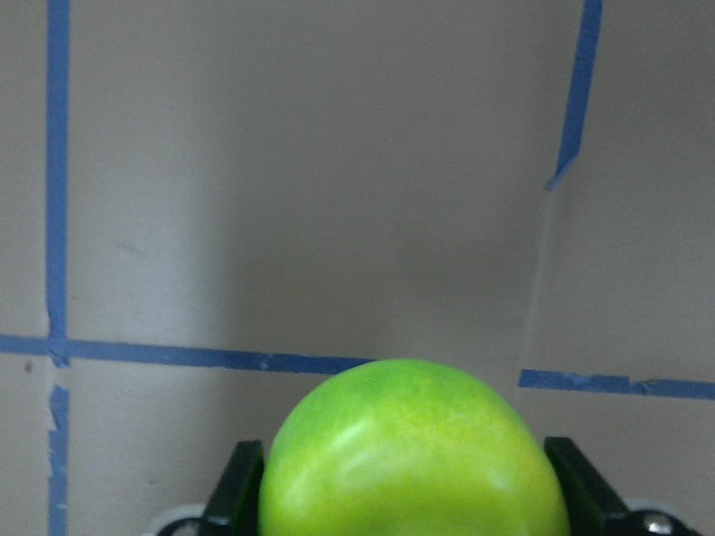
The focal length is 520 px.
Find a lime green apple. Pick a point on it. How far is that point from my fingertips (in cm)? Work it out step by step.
Where the fingertips would meet: pixel (400, 455), depth ~ 16.0 cm
Lime green apple: pixel (403, 447), depth ~ 13.4 cm
Forward = object depth - fingertip depth = 13.4 - 16.0 = -2.6 cm
Right of the fingertips ~ -0.1 cm
Down from the fingertips ~ -1.1 cm
Total distance = sqrt(forward**2 + right**2 + down**2) = sqrt((-2.6)**2 + (-0.1)**2 + (-1.1)**2) = 2.8 cm
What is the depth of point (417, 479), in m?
0.131
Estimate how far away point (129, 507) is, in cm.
28.1
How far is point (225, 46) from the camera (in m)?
0.241
